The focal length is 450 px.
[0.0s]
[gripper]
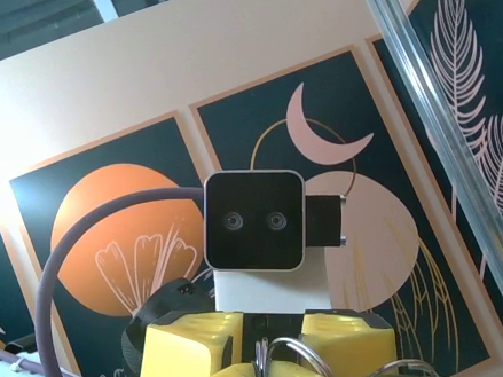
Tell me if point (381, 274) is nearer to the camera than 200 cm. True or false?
true
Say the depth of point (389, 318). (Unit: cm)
77 cm
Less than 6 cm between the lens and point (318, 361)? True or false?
false
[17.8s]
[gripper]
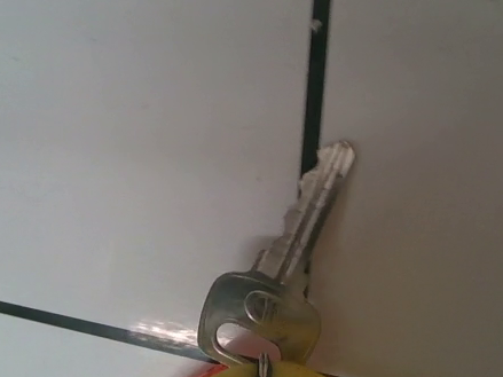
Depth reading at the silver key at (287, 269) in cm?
10 cm
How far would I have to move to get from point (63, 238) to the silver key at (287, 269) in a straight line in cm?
6 cm
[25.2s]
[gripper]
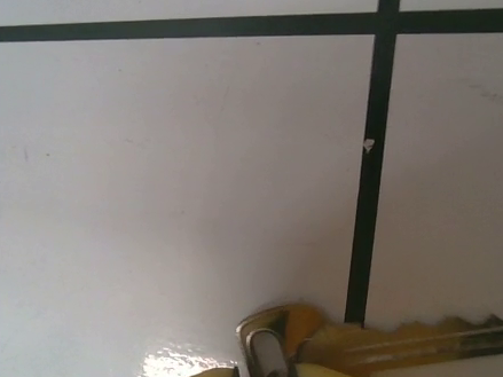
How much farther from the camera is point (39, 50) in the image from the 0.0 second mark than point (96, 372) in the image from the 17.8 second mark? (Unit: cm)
69 cm
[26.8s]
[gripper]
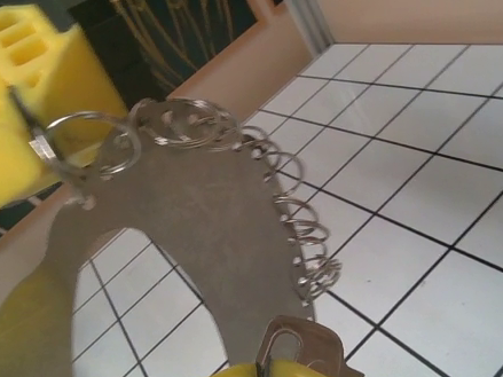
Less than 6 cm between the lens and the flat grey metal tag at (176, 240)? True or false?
false
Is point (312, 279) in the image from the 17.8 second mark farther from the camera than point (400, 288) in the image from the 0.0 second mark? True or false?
false
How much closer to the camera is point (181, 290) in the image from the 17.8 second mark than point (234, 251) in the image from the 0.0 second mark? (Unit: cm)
8 cm
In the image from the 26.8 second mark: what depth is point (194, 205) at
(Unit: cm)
14 cm
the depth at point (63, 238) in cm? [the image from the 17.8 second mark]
12 cm
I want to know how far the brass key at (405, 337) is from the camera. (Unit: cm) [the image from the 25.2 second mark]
9 cm
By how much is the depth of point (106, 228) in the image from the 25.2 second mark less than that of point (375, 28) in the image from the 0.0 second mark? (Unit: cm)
75 cm
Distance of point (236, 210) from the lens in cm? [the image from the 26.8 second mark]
15 cm
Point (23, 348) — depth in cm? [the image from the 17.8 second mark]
13 cm
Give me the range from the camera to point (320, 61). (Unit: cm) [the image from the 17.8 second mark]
9 cm
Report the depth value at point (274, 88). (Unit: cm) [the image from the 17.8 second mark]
10 cm
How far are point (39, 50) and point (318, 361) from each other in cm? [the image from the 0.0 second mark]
86 cm
